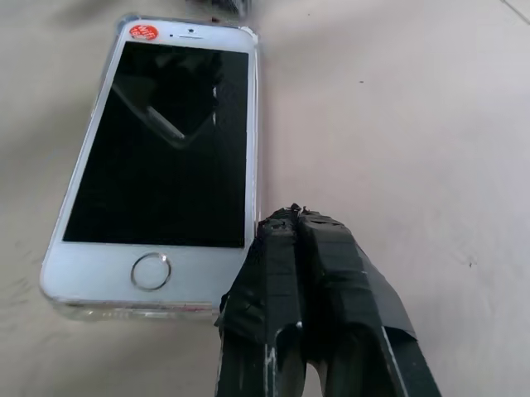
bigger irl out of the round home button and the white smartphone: the white smartphone
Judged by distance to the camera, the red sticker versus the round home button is farther.
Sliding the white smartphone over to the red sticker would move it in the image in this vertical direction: up.
